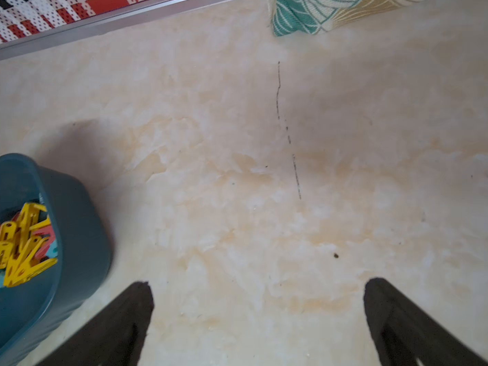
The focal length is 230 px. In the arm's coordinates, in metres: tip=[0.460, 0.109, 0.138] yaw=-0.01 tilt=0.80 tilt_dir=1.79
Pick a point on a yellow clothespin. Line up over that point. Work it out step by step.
Yellow clothespin: pixel (5, 245)
Going straight down, the gripper lands at: (286, 271)
Error right in the picture ≈ -0.307 m
Error up in the picture ≈ 0.019 m
Picture right, in the arm's axes = (cos(yaw), sin(yaw)) = (cos(-0.01), sin(-0.01)) = (1.000, -0.010)
Picture up, in the arm's axes = (-sin(yaw), cos(yaw)) = (0.010, 1.000)
Move = error right × picture right + error up × picture up = -0.307 × (1.000, -0.010) + 0.019 × (0.010, 1.000) = (-0.307, 0.022) m
Target = tip + move = (0.460, 0.109) + (-0.307, 0.022) = (0.153, 0.131) m
Distance to move = √((-0.307)² + 0.022²) = 0.308 m
Lined up to begin with (within 0.02 m)? 0.308 ≥ 0.02, so no
